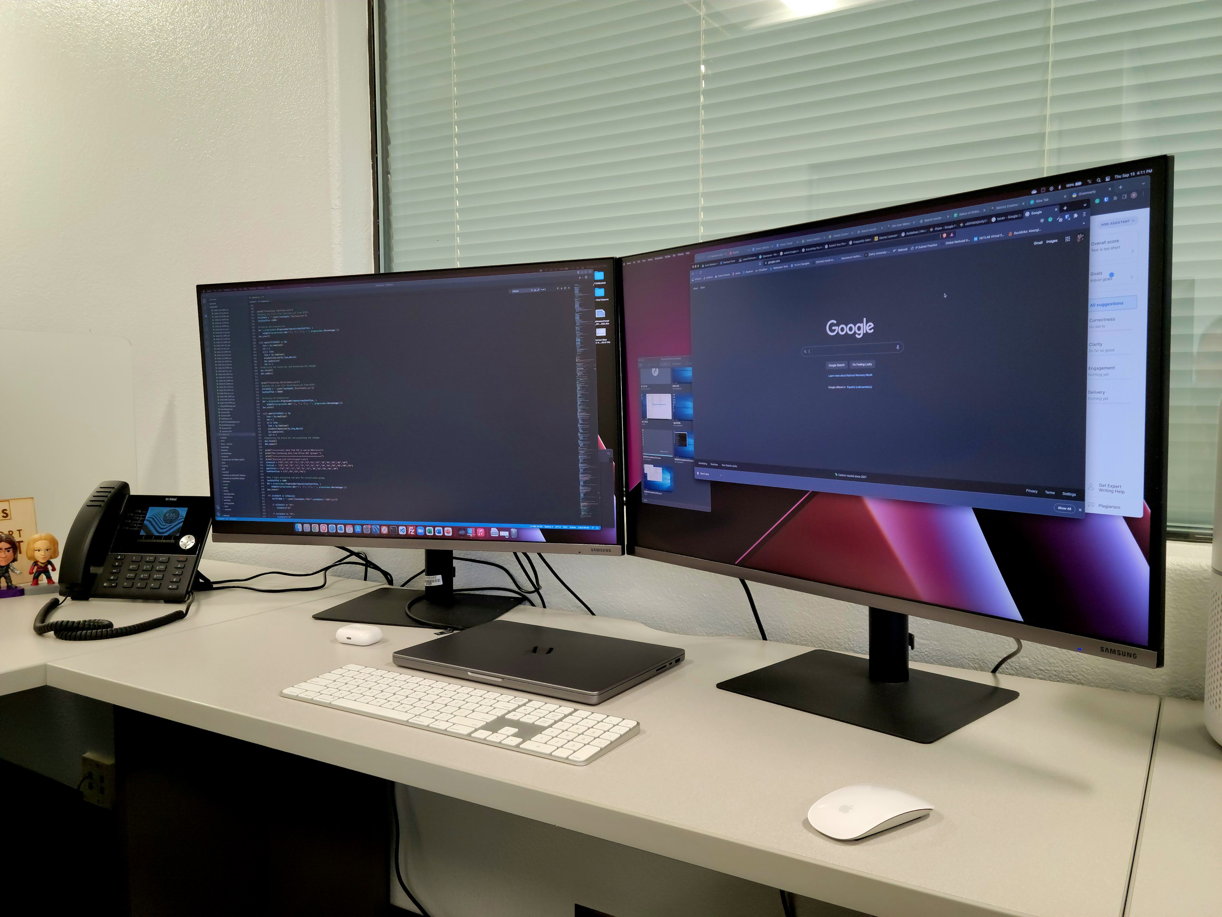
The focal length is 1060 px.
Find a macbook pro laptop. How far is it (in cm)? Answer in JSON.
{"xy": [543, 659], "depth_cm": 122.0}
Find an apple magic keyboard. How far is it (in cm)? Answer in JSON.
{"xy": [468, 712], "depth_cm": 108.2}
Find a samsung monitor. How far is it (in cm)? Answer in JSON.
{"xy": [917, 426], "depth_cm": 105.6}
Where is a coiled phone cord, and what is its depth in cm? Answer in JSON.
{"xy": [99, 624], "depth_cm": 137.2}
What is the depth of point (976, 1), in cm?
133.8
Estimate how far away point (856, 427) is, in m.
1.100
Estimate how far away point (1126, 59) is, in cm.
126.0
